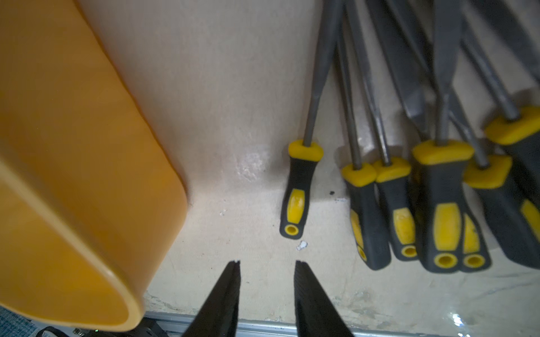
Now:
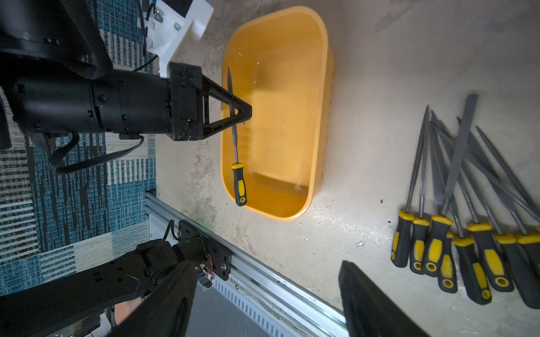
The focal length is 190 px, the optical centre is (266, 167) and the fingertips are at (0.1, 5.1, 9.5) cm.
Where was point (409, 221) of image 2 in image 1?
[370, 184]
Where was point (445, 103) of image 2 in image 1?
out of view
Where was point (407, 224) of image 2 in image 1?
[367, 192]
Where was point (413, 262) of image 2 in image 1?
[398, 249]
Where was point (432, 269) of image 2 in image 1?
[450, 264]
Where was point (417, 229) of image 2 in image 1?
[389, 189]
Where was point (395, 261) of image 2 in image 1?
[369, 263]
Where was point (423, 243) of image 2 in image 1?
[408, 212]
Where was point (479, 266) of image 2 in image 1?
[531, 206]
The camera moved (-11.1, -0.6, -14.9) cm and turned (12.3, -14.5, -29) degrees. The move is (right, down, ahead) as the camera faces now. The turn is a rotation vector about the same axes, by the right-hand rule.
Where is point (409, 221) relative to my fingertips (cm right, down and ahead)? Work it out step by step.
In image 1: (370, 184)
Lens distortion: small
With the camera's turn undone = (370, 184) rotated by (-12.3, 14.5, 29) degrees = (414, 311)
Disparity in y = 311 - 221 = 90 px
Pixels from centre = 311 - 167 = 144 px
Depth = (focal length · move down - pixels from centre · move ahead) / disparity = (190 · (-0.6) - 144 · (-14.9)) / 90 = (-114 - (-2145.6)) / 90 = 2031.6 / 90 = 22.6 cm
Right of the camera ≈ 17.1 cm
Down from the camera ≈ 6.1 cm
Offset = (right, down, depth) - fingertips = (17.1, 6.1, 22.6) - (0.1, 5.1, 9.5) = (17.0, 1.0, 13.1) cm
Is that point where the fingertips would close? no
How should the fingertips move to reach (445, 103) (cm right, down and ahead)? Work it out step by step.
In image 1: out of view, so can't triangulate
Depth ≈ 20.3 cm
Right of the camera ≈ 19.1 cm
Down from the camera ≈ -6.4 cm
Offset = (right, down, depth) - fingertips = (19.1, -6.4, 20.3) - (0.1, 5.1, 9.5) = (19.0, -11.5, 10.8) cm
Is that point where the fingertips would close? no
